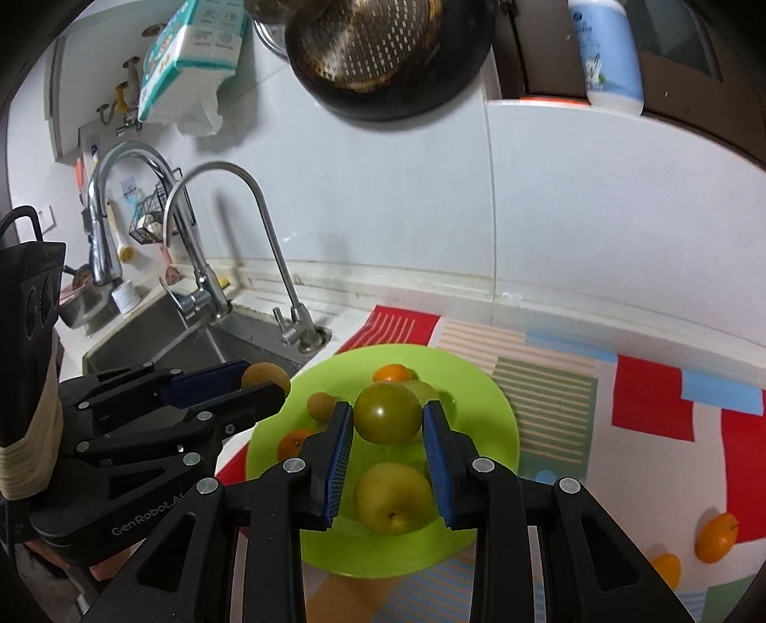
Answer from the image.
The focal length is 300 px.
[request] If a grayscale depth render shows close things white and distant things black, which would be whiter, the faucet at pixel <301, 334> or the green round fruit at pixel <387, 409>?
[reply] the green round fruit
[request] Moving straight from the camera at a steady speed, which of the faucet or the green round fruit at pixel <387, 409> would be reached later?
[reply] the faucet
